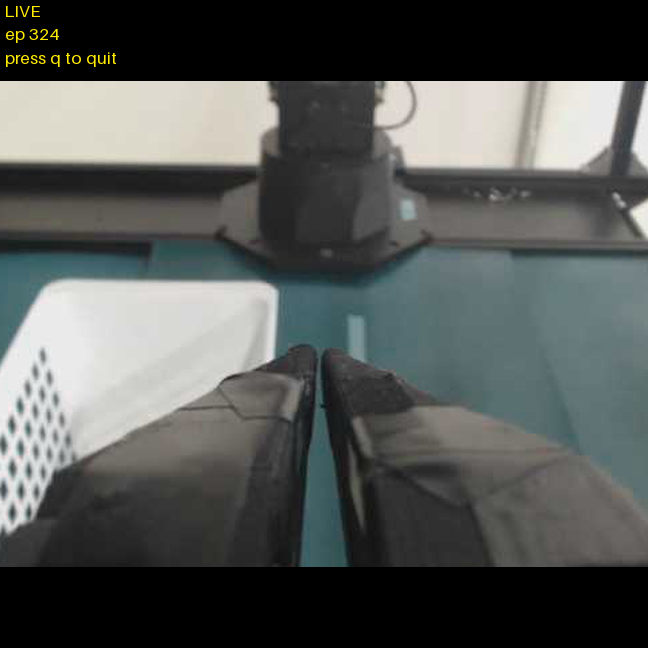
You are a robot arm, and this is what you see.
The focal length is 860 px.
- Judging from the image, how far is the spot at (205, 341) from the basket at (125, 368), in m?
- approximately 0.055 m
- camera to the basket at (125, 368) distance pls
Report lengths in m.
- approximately 0.548 m
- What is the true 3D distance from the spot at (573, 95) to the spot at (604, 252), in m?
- approximately 0.720 m
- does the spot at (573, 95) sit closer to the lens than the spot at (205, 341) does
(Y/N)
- N
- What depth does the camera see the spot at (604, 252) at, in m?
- approximately 0.821 m
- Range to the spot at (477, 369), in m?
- approximately 0.660 m
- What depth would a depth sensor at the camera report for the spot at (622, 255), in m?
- approximately 0.823 m
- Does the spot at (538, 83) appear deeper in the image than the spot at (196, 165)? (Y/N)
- Y
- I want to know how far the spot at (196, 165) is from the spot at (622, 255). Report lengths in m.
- approximately 0.465 m
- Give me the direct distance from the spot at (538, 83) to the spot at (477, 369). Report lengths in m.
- approximately 0.921 m
